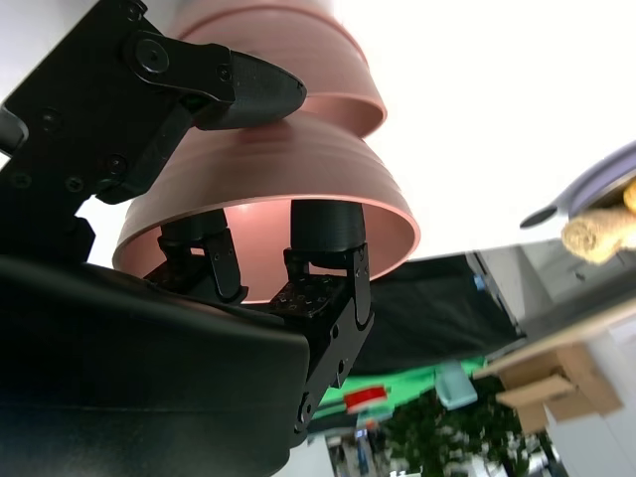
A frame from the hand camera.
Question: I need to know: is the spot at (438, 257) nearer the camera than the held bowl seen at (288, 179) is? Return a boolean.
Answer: false

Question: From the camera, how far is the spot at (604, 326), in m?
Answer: 1.551

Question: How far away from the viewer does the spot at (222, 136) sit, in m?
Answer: 0.129

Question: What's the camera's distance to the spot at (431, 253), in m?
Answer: 0.595

